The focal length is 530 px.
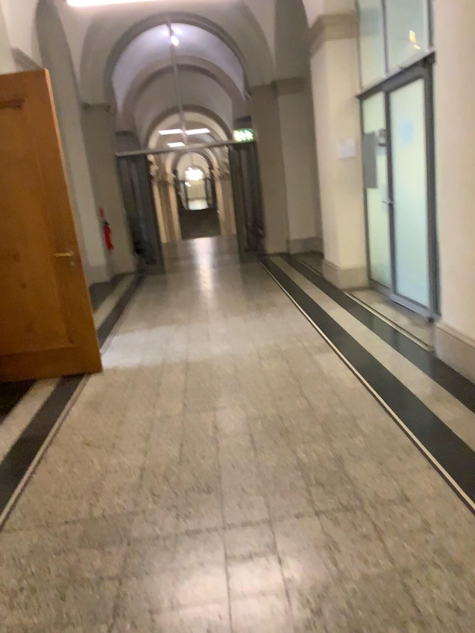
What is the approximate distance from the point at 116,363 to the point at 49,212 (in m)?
1.38

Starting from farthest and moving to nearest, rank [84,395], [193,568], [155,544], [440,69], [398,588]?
1. [84,395]
2. [440,69]
3. [155,544]
4. [193,568]
5. [398,588]

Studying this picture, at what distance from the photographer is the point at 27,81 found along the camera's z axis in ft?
12.9

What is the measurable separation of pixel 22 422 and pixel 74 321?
1016mm

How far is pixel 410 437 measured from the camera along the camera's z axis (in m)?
2.77

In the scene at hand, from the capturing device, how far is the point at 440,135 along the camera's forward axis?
3295mm

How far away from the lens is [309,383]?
3666 mm

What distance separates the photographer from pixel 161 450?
294cm

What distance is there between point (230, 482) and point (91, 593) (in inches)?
32.2

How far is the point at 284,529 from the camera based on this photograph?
216 cm

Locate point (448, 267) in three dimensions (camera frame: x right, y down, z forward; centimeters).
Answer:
(140, -32, 351)

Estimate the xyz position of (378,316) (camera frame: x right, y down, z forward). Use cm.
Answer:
(133, 2, 498)

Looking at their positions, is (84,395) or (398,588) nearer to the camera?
(398,588)

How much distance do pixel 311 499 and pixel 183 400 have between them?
1.49 meters

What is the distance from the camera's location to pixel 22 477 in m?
2.82

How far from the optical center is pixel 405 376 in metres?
3.58

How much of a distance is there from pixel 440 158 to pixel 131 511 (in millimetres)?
2769

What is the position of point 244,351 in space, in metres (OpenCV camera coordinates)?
(0.06, 0.31, 4.51)

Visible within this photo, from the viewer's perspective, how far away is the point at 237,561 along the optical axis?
6.59 ft

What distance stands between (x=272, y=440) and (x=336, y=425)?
389 millimetres

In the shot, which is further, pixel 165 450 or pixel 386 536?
pixel 165 450

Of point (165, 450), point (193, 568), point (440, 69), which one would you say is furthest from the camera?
point (440, 69)

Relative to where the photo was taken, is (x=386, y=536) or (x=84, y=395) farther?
(x=84, y=395)
